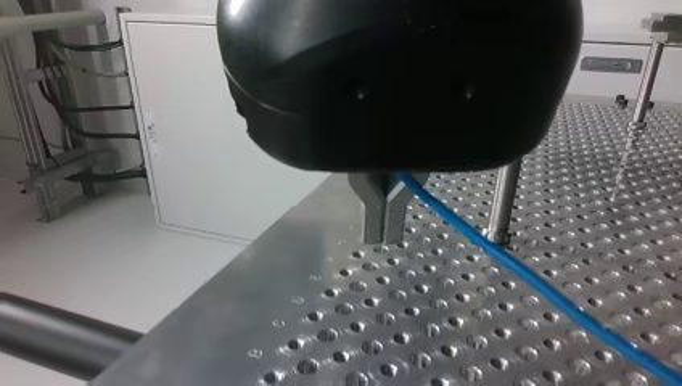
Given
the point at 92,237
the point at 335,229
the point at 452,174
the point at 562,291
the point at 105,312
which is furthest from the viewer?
the point at 92,237

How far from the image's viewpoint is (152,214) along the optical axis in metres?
1.840

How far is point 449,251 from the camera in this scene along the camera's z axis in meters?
0.277

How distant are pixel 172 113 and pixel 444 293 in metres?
1.443

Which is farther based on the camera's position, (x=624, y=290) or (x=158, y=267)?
(x=158, y=267)

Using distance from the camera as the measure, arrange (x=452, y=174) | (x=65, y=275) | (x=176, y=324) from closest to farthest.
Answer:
1. (x=176, y=324)
2. (x=452, y=174)
3. (x=65, y=275)

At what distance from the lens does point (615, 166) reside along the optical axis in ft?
1.351

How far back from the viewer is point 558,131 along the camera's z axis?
0.508 m

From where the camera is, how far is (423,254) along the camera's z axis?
27.4 centimetres

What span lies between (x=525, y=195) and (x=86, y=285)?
140.9 centimetres

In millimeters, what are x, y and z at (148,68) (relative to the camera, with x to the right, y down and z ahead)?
(-594, -420, 1474)

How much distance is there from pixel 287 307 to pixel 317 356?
3.6cm

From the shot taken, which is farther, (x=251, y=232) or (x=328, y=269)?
(x=251, y=232)

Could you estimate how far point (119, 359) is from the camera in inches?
7.64

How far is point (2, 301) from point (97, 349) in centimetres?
7.5

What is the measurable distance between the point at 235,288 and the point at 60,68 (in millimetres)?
1844

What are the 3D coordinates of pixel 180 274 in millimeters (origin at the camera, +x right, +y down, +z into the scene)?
(-502, 200, 1484)

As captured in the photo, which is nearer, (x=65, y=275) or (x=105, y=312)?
(x=105, y=312)

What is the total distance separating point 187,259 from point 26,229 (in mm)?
649

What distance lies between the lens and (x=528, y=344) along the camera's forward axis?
0.679ft

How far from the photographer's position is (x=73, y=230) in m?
1.717

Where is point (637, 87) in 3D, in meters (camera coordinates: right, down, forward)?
(0.608, -0.252, 1.024)

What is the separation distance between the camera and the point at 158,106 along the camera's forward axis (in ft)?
4.997
